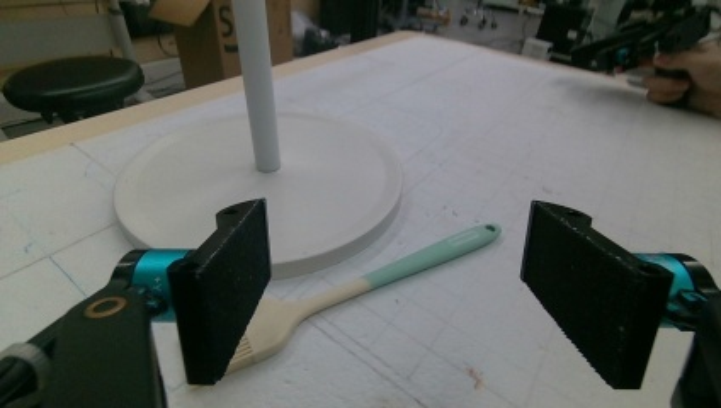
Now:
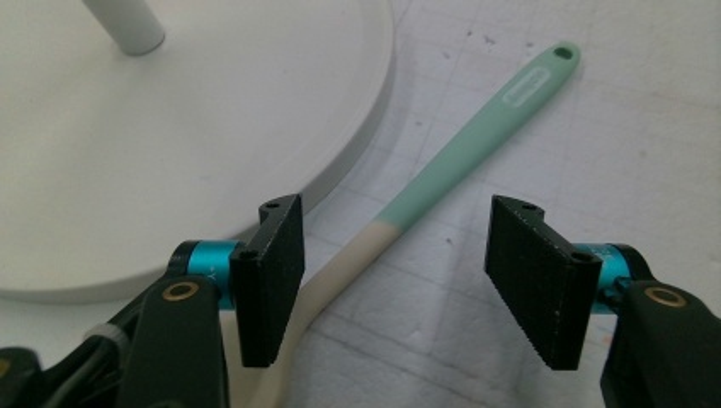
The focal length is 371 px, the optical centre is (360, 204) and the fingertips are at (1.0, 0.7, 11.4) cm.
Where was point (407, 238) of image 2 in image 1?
[374, 292]
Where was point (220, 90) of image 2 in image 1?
[299, 198]
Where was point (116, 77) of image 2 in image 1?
[248, 179]
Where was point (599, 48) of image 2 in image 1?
[516, 232]
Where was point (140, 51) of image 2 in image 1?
[264, 170]
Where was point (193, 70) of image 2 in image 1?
[288, 185]
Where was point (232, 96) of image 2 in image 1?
[304, 202]
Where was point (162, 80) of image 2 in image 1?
[271, 186]
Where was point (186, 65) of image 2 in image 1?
[286, 182]
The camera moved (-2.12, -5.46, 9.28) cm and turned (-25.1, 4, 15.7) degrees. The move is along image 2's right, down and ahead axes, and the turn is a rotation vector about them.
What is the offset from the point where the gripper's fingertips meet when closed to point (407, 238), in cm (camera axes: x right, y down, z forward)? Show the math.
Match in image 1: (374, 292)
Lens distortion: small
Corrected for the turn = (374, 292) rotated by (25.1, -4, -15.7) degrees = (349, 125)
Shift in y = 125 − 238 = -113 px
Pixels from centre = 125 − 204 = -79 px
Depth = (focal length × move down − pixels from centre × move ahead) ÷ shift = (371 × (-5.46) − (-79) × 9.28) ÷ (-113) = (-2025.66 − (-733.12)) ÷ (-113) = -1292.54 ÷ (-113) = 11.4 cm
Right of the camera = (x − centre x) × depth ÷ focal length = (407 − 360) × 11.4 ÷ 371 = 1.4 cm
Down from the camera = (y − centre y) × depth ÷ focal length = (238 − 204) × 11.4 ÷ 371 = 1.0 cm
From the fingertips = (right, down, depth) − fingertips = (1.4, 1.0, 11.4) − (1.0, 0.7, 11.4) = (0.4, 0.3, 0.0) cm
Between the fingers? yes
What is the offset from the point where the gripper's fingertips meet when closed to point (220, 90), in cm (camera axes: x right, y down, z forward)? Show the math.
Match in image 1: (299, 198)
Lens distortion: small
Corrected for the turn = (299, 198) rotated by (25.1, -4, -15.7) degrees = (241, 48)
Shift in y = 48 − 90 = -42 px
Pixels from centre = 48 − 204 = -156 px
Depth = (focal length × move down − pixels from centre × move ahead) ÷ shift = (371 × (-5.46) − (-156) × 9.28) ÷ (-42) = (-2025.66 − (-1447.68)) ÷ (-42) = -577.98 ÷ (-42) = 13.8 cm
Right of the camera = (x − centre x) × depth ÷ focal length = (220 − 360) × 13.8 ÷ 371 = -5.2 cm
Down from the camera = (y − centre y) × depth ÷ focal length = (90 − 204) × 13.8 ÷ 371 = -4.2 cm
From the fingertips = (right, down, depth) − fingertips = (-5.2, -4.2, 13.8) − (1.0, 0.7, 11.4) = (-6.2, -4.9, 2.4) cm
Between the fingers? no
